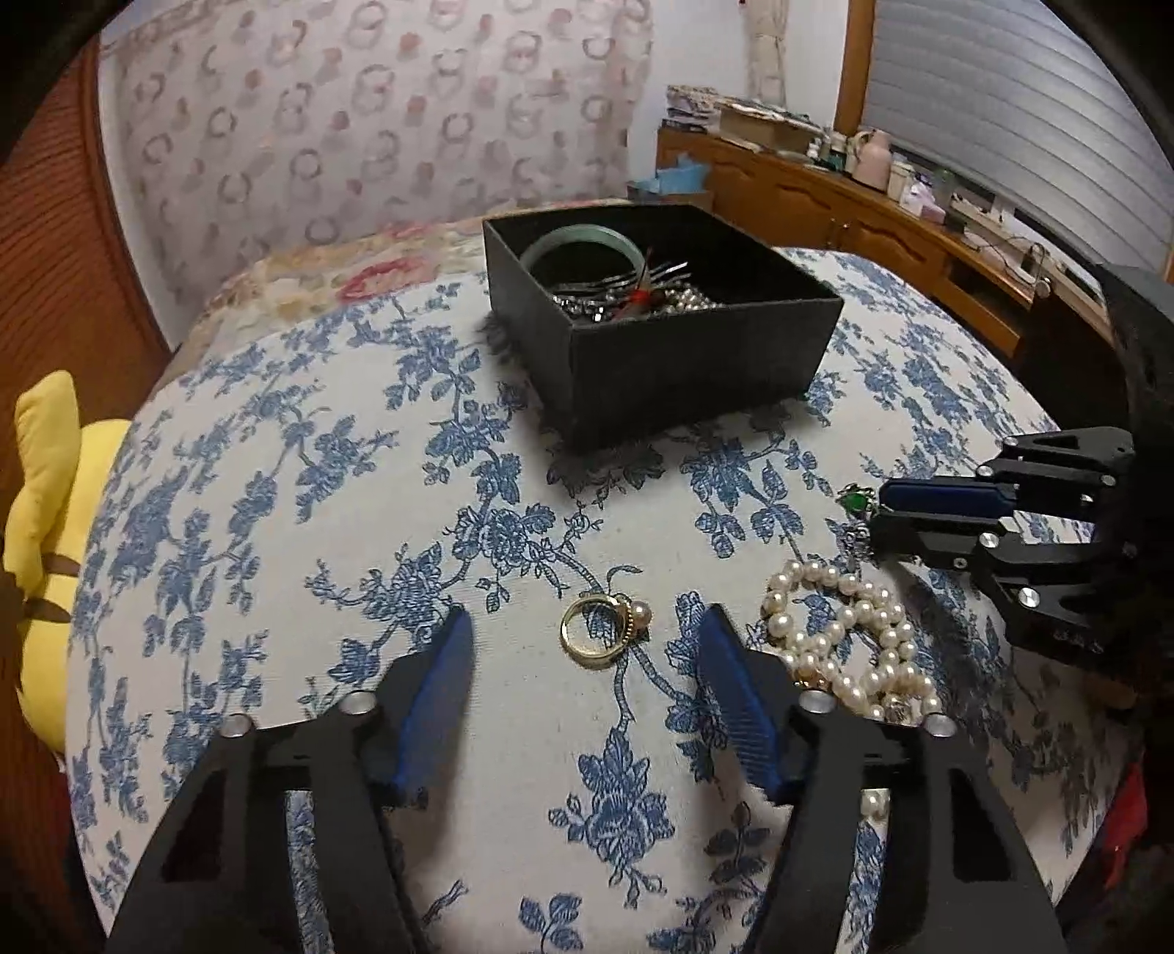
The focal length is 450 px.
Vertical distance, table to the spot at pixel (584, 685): 0.0 centimetres
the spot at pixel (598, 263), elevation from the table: 2.3 centimetres
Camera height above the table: 12.9 centimetres
